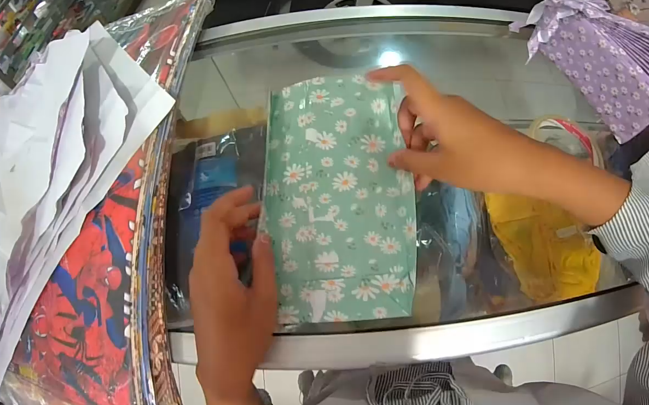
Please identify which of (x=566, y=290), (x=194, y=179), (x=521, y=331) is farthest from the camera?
(x=194, y=179)

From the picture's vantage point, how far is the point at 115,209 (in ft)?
0.879

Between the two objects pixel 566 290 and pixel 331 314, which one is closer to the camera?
pixel 331 314

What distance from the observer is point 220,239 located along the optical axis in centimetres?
21.6

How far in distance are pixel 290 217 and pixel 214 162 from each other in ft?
0.843

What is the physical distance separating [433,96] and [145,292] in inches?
10.87

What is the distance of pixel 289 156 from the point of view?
29.1cm

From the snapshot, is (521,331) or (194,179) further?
(194,179)

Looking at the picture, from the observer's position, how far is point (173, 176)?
1.575 ft

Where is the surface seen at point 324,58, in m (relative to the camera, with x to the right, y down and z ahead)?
(-0.010, -0.674, 1.475)

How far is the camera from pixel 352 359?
239 mm

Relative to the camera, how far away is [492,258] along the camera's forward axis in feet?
1.329

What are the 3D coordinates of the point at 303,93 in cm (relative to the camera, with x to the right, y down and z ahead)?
(-2.1, -10.1, 29.9)

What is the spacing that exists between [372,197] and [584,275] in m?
0.352

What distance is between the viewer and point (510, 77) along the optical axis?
1692mm

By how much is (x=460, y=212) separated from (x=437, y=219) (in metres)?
0.036

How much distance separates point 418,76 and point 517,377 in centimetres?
145.4

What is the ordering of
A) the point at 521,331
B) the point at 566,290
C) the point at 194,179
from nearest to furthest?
1. the point at 521,331
2. the point at 566,290
3. the point at 194,179

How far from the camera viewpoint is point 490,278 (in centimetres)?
39.6

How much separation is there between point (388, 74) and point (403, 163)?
0.223ft

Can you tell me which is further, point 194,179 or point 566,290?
point 194,179

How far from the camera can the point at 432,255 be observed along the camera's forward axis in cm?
39.3

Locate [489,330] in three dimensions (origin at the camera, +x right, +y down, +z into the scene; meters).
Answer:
(0.131, 0.103, 0.232)
